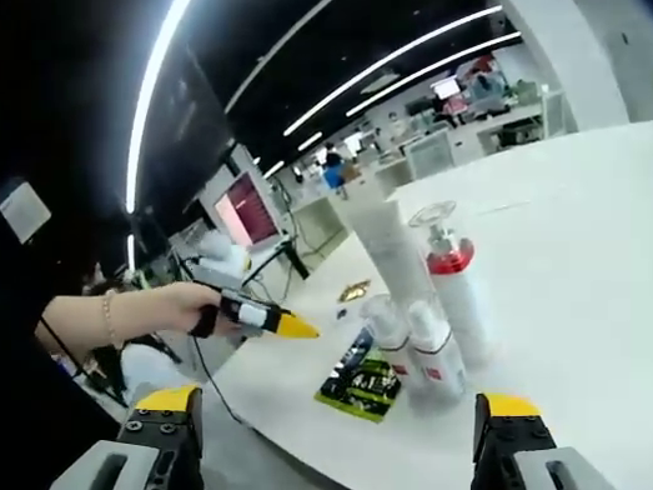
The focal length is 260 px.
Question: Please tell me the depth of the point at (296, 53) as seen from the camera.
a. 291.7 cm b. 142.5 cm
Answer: a.

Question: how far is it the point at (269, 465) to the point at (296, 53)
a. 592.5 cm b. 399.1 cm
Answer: b.

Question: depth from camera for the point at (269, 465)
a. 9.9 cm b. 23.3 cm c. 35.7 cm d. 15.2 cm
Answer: b.

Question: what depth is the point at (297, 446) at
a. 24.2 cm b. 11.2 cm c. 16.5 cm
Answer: a.

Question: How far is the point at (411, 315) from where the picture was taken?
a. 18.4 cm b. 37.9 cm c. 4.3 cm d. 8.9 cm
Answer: a.

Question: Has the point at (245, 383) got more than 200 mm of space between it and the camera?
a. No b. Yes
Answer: b.

